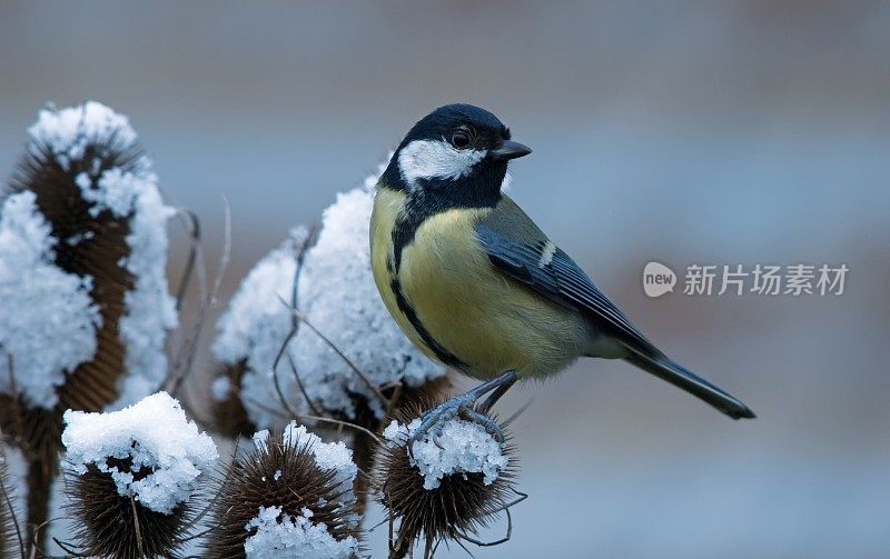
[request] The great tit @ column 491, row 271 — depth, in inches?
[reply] 18.6 in
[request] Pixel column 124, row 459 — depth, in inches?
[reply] 14.4 in
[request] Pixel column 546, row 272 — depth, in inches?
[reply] 19.1 in
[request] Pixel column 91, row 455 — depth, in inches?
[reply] 14.4 in
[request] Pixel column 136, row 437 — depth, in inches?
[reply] 14.3 in
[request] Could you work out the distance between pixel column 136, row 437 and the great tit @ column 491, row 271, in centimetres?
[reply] 13.7 cm
